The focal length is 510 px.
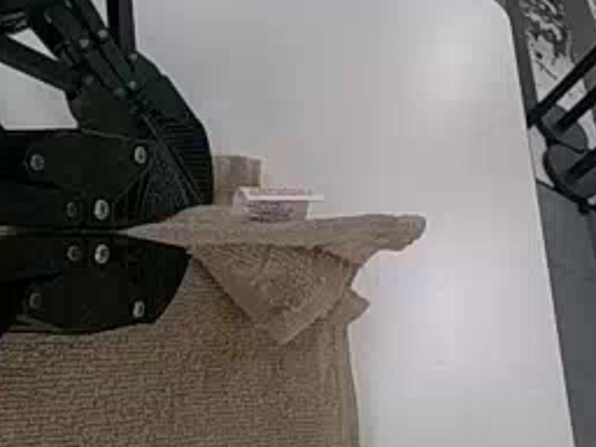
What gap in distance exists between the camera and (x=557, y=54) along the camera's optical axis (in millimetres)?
2692

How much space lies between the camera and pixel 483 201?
0.439 meters

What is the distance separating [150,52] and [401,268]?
0.807 feet

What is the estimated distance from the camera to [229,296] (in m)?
0.281

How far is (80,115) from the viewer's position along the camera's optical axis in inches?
10.80

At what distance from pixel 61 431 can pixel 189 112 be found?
0.177 metres

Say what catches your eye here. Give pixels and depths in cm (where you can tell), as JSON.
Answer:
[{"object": "towel", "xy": [150, 417], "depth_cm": 24.3}, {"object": "white tag", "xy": [275, 203]}]

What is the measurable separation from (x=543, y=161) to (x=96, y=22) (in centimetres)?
214.5

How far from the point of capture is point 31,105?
1.065 ft

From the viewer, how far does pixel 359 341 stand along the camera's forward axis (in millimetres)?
318

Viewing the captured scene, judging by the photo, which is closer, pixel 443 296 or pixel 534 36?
pixel 443 296

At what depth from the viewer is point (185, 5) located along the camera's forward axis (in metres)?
0.435

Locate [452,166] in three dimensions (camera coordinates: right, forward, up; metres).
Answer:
(0.143, 0.453, 0.053)

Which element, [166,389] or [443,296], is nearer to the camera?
[166,389]

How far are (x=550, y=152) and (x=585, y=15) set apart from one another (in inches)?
71.19

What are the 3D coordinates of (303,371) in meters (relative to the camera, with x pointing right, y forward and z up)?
(0.004, 0.280, -0.082)

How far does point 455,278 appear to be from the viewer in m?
0.377

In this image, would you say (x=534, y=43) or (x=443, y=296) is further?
(x=534, y=43)
